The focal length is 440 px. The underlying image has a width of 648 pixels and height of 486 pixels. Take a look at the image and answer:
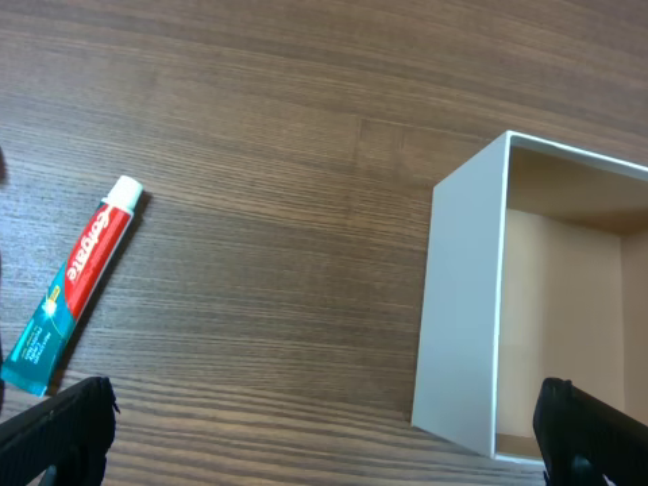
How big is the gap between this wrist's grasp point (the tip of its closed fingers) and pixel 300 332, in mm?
218

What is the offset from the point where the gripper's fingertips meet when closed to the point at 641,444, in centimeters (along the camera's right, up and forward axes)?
(4.8, 0.4, -3.1)

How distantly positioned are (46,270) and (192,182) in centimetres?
11.2

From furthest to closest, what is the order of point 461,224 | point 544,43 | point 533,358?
point 544,43 → point 533,358 → point 461,224

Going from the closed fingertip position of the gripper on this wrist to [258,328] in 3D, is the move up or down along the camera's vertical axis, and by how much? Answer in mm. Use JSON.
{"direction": "down", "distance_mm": 26}

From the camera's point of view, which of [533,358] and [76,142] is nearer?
[76,142]

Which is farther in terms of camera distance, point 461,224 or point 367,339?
point 367,339

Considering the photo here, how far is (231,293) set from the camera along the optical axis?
0.308 meters

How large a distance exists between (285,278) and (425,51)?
0.242 m

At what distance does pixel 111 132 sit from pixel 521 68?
0.364m

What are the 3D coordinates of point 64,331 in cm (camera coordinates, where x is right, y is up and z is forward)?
(-15.9, -5.4, 26.8)

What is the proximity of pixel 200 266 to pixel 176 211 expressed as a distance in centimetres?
4.4

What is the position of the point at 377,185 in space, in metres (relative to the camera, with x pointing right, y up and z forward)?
(0.043, 0.046, 0.350)

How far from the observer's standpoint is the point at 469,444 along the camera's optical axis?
9.02 inches

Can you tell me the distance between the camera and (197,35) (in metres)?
0.351

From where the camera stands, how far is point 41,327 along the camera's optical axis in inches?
10.49

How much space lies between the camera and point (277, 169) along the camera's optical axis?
0.337 m

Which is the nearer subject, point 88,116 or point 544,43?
point 88,116

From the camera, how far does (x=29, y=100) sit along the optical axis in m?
0.312

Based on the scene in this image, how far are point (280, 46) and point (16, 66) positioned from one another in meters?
0.195

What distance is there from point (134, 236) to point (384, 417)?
0.216 metres

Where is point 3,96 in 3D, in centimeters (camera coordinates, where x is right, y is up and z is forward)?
(-22.7, 10.4, 30.9)

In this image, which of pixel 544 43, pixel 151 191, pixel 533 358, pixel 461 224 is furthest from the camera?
pixel 544 43

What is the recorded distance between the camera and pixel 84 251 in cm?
27.5

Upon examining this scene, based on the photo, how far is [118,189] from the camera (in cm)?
28.9

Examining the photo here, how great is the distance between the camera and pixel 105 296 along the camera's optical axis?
0.291 m

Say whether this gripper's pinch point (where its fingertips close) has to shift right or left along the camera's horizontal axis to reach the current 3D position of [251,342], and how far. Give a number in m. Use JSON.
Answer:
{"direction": "left", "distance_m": 0.049}
